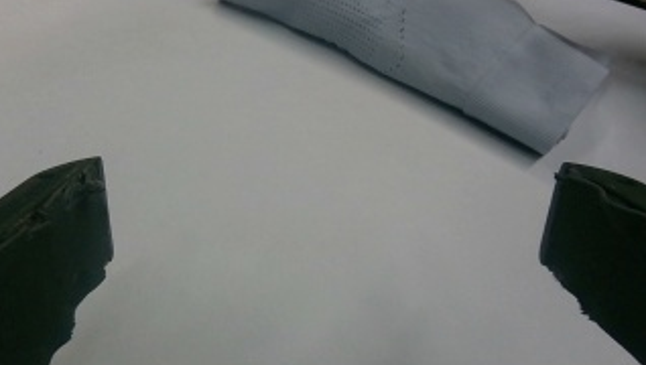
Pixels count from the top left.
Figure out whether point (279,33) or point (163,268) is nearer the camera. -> point (163,268)
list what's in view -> A grey piece of fabric, two dark gripper fingers, a pale surface and a bit of something dark in the top right corner.
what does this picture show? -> A wrist camera view of two dark gripper fingers held open over a pale surface, with a folded grey fabric item near the top.
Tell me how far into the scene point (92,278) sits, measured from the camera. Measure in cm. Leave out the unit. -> 8.2
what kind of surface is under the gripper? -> A plain, smooth whitish surface.
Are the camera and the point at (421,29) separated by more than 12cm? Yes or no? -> Yes
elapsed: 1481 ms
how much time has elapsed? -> 1481 ms have elapsed.
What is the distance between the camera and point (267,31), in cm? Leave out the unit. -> 32.8
